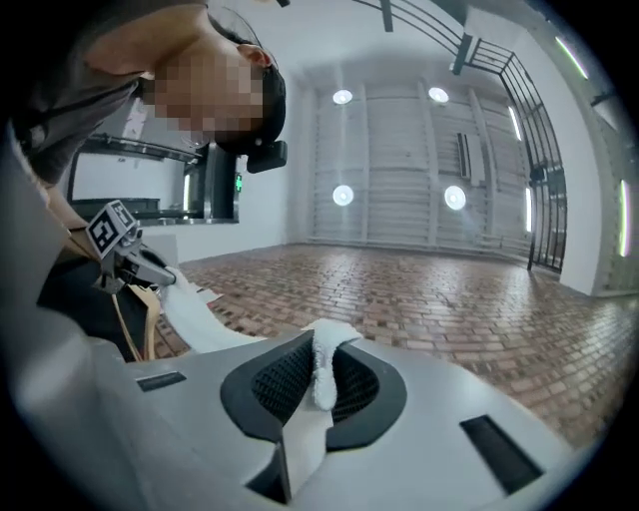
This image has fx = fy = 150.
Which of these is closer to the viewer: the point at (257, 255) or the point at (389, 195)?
the point at (257, 255)

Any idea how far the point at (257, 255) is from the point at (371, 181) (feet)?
12.2 ft

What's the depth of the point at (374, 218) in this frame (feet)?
13.5 ft

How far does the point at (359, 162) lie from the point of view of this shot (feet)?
13.1 ft

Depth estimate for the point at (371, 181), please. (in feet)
13.1 ft

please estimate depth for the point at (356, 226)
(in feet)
13.9 ft

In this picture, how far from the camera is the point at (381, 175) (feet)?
12.8 ft

